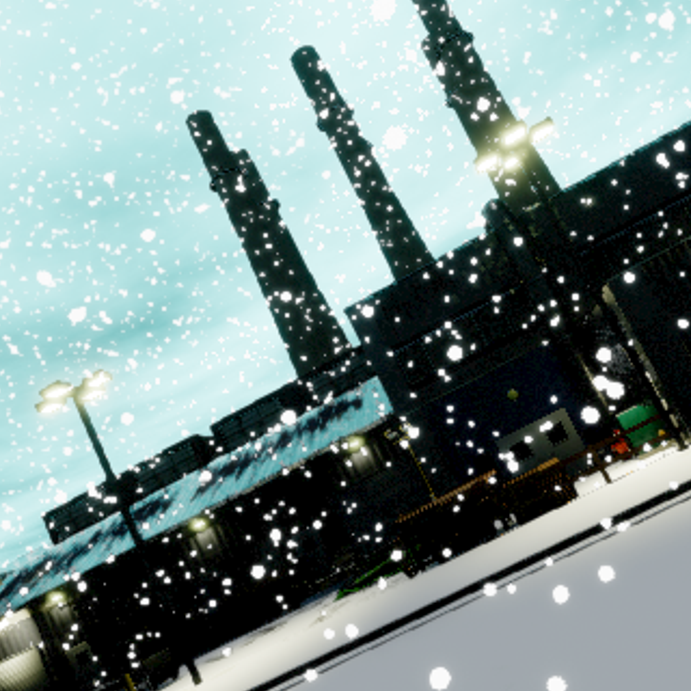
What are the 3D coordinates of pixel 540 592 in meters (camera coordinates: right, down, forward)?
(3.51, 4.43, 11.86)

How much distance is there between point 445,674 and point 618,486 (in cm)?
1549

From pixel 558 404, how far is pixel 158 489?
986 inches

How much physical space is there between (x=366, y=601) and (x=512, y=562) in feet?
22.8

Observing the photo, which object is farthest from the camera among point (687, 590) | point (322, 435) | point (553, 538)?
point (322, 435)

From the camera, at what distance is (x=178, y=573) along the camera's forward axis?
37.1 m

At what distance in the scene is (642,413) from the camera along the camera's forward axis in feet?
69.8

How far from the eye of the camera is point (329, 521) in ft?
116

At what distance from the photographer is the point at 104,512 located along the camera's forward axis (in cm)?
4200

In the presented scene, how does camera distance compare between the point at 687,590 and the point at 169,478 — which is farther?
the point at 169,478

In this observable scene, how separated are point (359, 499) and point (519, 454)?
11.4 m

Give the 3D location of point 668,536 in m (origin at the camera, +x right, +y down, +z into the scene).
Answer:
(5.52, 3.28, 11.23)

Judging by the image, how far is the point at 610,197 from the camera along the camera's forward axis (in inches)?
1056

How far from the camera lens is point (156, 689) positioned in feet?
82.1

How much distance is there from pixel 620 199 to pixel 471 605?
18972 millimetres

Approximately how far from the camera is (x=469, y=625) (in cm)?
1217

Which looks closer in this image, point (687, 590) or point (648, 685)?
point (648, 685)

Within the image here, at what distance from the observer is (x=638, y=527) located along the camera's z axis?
13.0 metres

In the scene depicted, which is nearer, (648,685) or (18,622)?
(648,685)

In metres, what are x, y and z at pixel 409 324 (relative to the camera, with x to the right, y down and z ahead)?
(2.71, -0.74, 28.17)

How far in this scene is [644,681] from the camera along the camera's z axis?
21.2ft

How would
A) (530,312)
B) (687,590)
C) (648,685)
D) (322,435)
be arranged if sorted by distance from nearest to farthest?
(648,685), (687,590), (530,312), (322,435)

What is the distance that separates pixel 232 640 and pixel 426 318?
1638 centimetres
